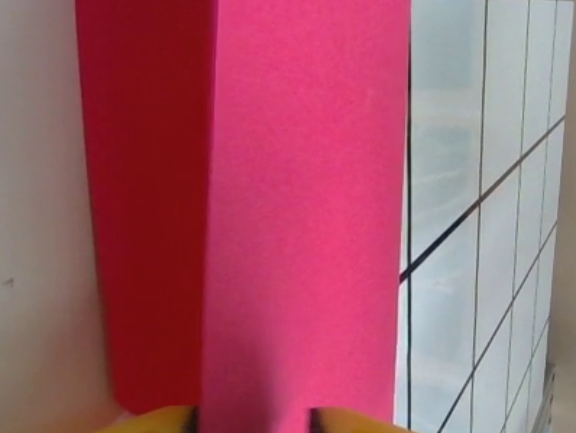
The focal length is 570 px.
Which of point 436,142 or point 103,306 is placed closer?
point 103,306

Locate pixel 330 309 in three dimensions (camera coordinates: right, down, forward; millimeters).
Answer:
(8, 18, 113)

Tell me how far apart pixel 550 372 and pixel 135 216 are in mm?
705

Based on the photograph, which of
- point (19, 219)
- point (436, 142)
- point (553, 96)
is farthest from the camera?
point (553, 96)

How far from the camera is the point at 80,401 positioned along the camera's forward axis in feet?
0.30

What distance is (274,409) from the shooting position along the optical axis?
0.10 metres

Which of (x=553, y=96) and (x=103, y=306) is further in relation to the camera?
(x=553, y=96)

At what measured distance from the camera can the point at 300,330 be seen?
10.4cm

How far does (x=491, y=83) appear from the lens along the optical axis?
0.963ft

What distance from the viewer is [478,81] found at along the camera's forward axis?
10.72 inches

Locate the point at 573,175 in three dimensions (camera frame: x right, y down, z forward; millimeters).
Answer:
(302, -43, 626)

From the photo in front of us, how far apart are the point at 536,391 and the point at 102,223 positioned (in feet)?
1.92

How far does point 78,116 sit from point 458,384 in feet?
0.88

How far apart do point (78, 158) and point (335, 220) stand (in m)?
0.05

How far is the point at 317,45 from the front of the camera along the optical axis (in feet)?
0.31

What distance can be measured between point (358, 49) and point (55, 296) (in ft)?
0.22

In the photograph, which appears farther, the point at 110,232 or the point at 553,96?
the point at 553,96

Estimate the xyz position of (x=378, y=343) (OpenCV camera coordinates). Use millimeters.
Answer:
(22, 31, 139)

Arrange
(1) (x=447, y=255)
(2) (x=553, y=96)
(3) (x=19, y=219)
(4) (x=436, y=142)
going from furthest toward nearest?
(2) (x=553, y=96) > (1) (x=447, y=255) > (4) (x=436, y=142) > (3) (x=19, y=219)

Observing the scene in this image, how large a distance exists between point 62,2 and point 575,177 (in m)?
0.64

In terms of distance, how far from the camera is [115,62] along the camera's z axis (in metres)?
0.08

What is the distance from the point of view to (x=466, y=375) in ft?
1.05

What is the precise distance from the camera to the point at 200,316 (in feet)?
0.26
